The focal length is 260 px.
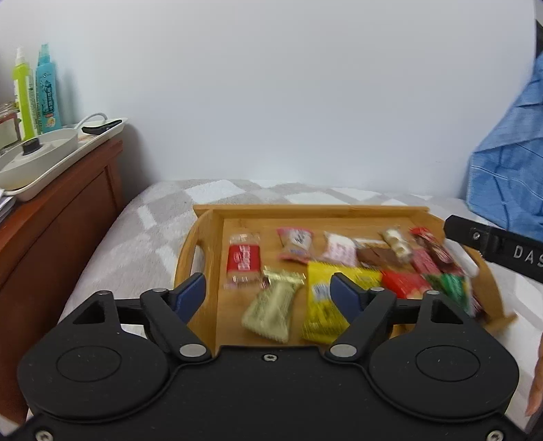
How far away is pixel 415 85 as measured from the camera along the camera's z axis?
0.413 meters

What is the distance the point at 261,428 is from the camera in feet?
0.124

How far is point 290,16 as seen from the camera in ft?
1.127

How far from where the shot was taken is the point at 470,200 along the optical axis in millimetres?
499

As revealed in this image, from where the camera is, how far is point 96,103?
15.97 inches

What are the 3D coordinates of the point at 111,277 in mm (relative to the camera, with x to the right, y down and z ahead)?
(-198, 71, 269)

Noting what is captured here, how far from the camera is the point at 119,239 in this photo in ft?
1.090

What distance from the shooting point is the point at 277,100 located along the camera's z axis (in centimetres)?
43.7

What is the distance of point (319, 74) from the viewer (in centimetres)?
41.0

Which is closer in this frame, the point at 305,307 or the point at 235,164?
the point at 305,307

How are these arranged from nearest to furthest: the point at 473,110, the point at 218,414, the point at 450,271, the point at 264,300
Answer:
the point at 218,414, the point at 264,300, the point at 450,271, the point at 473,110

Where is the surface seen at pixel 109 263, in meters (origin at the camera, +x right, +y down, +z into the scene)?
(-0.214, 0.058, 0.289)

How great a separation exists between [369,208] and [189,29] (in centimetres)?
43.5

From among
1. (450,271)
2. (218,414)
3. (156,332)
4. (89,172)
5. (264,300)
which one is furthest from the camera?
(89,172)

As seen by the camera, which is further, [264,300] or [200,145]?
[200,145]

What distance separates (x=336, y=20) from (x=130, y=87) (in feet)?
1.343

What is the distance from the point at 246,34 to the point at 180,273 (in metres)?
0.402

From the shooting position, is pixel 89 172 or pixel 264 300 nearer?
pixel 264 300

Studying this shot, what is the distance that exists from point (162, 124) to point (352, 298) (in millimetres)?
478

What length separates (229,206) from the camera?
347 millimetres

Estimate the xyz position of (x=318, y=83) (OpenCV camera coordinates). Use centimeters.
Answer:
(8.7, -25.2, 41.9)

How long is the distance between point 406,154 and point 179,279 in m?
0.520

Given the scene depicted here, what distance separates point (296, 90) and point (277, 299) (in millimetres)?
372
